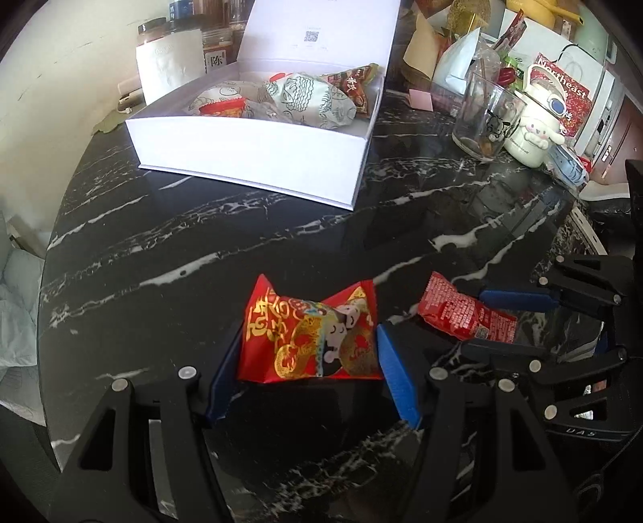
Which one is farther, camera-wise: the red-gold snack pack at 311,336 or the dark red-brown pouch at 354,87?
Farther: the dark red-brown pouch
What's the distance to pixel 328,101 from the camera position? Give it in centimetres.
19.9 cm, roughly.
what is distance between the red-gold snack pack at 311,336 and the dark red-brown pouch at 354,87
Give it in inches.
They're about 11.0 in apart.
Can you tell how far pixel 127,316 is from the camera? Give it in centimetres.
Looks like 12.1 cm.
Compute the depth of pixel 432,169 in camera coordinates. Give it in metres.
About 0.229 m.
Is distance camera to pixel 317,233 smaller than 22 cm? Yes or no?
yes
